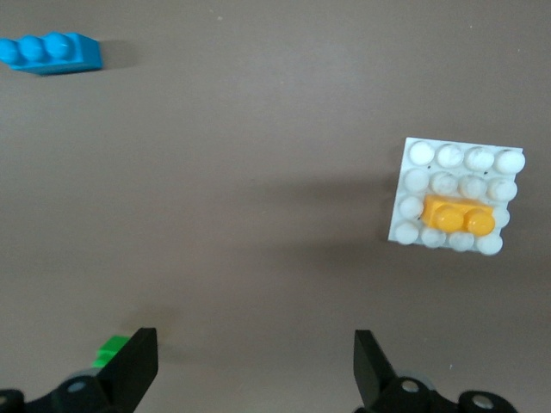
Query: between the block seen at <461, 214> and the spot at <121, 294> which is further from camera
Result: spot at <121, 294>
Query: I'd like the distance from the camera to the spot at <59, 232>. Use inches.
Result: 19.1
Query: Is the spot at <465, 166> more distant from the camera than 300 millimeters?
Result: Yes.
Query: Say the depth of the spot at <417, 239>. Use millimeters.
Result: 408
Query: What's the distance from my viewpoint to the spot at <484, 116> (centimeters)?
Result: 37.0
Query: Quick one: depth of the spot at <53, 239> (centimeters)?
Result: 49.0
